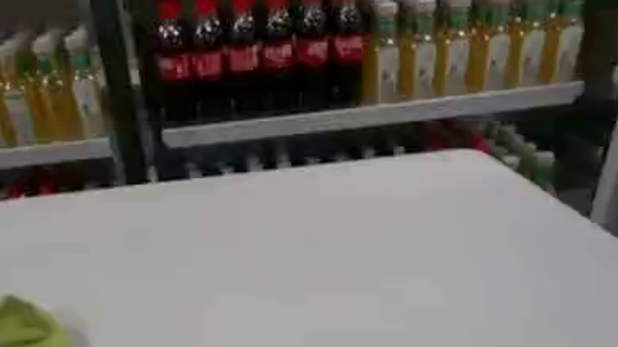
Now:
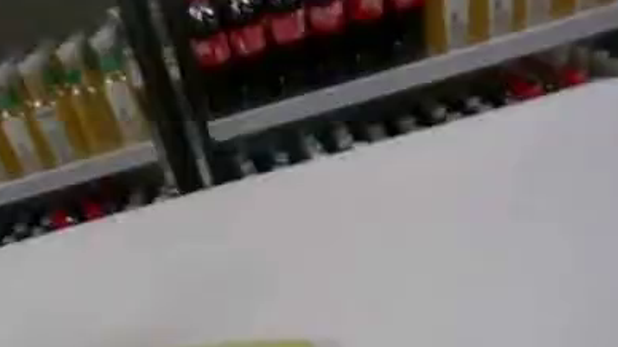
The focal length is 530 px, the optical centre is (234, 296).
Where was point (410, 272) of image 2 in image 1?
[266, 266]
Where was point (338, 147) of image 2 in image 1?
[278, 167]
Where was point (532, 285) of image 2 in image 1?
[343, 284]
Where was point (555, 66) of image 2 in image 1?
[472, 131]
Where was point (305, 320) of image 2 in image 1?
[182, 289]
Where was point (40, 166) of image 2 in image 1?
[2, 143]
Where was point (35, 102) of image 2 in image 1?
[6, 84]
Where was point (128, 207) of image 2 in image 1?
[79, 194]
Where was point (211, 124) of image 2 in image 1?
[165, 131]
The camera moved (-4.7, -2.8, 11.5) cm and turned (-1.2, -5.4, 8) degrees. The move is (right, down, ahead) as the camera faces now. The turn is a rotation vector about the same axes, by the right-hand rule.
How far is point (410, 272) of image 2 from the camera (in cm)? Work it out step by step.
Same point in image 1: (266, 266)
Lens distortion: small
With the camera's turn undone = (266, 266) rotated by (1.2, 5.4, -8) degrees = (311, 247)
Parallax in x = 311 − 410 = -99 px
Pixels from centre = 311 − 234 = 77 px
Depth = (focal length × move right − pixels from centre × move ahead) / parallax = (530 × (-4.7) − 77 × 11.5) / (-99) = (-2491 − 885.5) / (-99) = -3376.5 / (-99) = 34.1 cm
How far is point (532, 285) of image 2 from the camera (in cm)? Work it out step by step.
Same point in image 1: (343, 284)
Lens distortion: small
With the camera's turn undone = (343, 284) rotated by (1.2, 5.4, -8) degrees = (393, 254)
Parallax in x = 393 − 532 = -139 px
Pixels from centre = 393 − 234 = 159 px
Depth = (focal length × move right − pixels from centre × move ahead) / parallax = (530 × (-4.7) − 159 × 11.5) / (-139) = (-2491 − 1828.5) / (-139) = -4319.5 / (-139) = 31.1 cm
